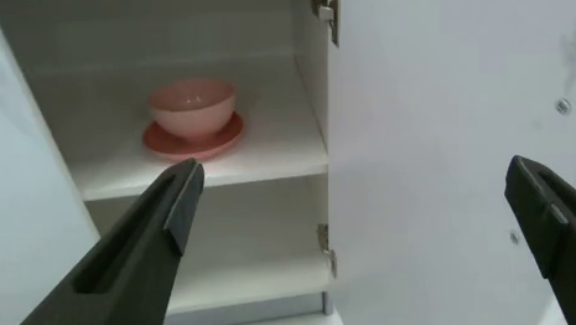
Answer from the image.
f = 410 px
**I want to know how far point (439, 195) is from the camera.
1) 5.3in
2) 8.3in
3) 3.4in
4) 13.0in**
4

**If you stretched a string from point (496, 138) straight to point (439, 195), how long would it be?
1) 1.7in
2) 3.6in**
2

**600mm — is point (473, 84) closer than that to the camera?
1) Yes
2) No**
1

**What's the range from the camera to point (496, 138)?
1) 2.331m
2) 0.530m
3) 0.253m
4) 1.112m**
3

